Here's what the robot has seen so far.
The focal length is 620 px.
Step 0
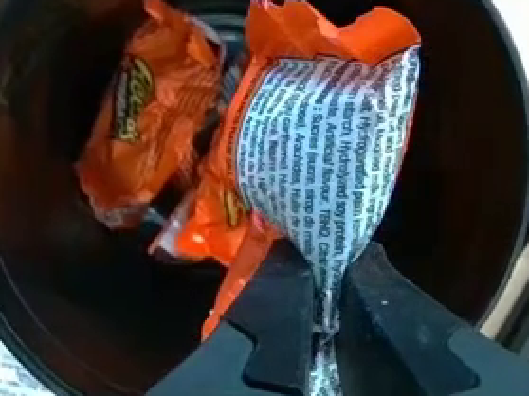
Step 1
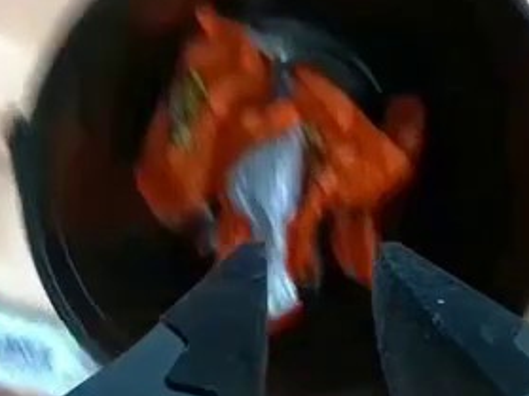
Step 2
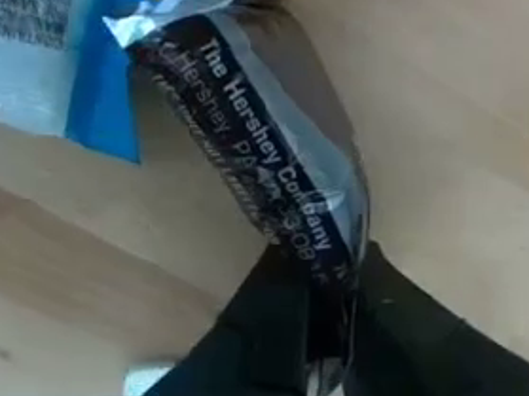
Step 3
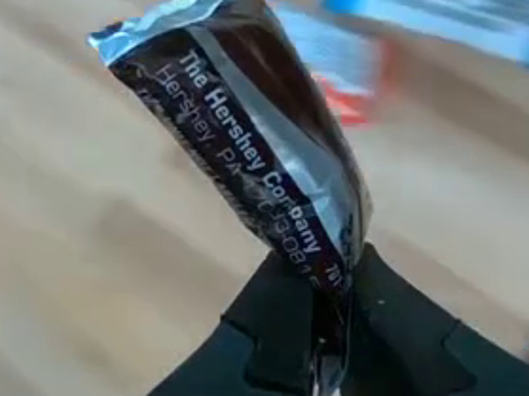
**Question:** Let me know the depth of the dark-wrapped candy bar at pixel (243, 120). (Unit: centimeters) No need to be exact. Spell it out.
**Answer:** Eight centimetres.

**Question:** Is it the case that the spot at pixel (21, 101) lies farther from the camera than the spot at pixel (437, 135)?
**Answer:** Yes.

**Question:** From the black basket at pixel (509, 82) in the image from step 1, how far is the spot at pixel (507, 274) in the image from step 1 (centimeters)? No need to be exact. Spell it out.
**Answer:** Six centimetres.

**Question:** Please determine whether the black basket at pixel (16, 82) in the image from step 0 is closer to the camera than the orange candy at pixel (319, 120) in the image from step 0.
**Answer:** No.

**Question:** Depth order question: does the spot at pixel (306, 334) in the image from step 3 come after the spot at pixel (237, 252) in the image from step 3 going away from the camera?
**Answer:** No.

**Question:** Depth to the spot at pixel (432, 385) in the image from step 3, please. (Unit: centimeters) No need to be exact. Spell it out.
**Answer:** Six centimetres.

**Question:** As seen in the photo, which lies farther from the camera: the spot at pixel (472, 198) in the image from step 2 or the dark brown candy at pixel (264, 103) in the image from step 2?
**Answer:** The spot at pixel (472, 198) in the image from step 2.

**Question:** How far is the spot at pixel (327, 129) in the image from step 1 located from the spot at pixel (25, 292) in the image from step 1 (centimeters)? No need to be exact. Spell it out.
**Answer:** Fifteen centimetres.

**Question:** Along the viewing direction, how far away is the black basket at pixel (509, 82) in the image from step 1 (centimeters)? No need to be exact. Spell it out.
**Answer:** Eighteen centimetres.

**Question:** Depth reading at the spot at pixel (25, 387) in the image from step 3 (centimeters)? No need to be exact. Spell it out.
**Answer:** Thirty-six centimetres.

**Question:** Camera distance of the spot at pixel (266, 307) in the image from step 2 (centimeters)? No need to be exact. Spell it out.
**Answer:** Eight centimetres.

